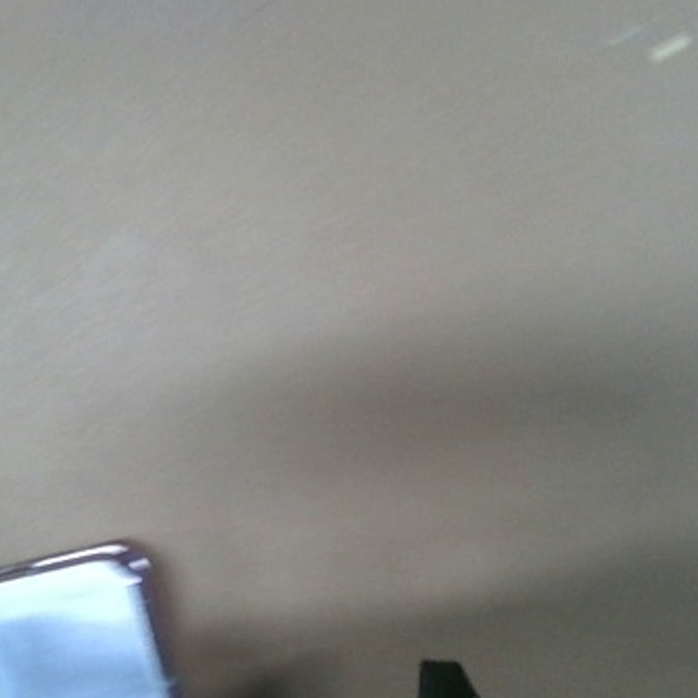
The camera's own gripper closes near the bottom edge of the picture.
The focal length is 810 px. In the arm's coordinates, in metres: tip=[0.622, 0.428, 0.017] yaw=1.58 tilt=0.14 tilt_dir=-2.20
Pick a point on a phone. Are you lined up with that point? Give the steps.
Phone: pixel (59, 665)
Spot straight below the gripper: (201, 648)
Gap right in the picture ≈ -0.030 m
Gap up in the picture ≈ -0.002 m
Picture right, in the arm's axes = (cos(yaw), sin(yaw)) = (cos(1.58), sin(1.58)) = (-0.009, 1.000)
Picture up, in the arm's axes = (-sin(yaw), cos(yaw)) = (-1.000, -0.009)
Move = gap right * picture right + gap up * picture up = -0.030 * (-0.009, 1.000) + (-0.002) * (-1.000, -0.009) = (0.002, -0.030) m
Target = tip + move = (0.622, 0.428) + (0.002, -0.030) = (0.624, 0.398) m
Distance to move = sqrt(0.002^2 + (-0.030)^2) = 0.030 m
Lined up (within 0.02 m)? 0.030 >= 0.02, so no
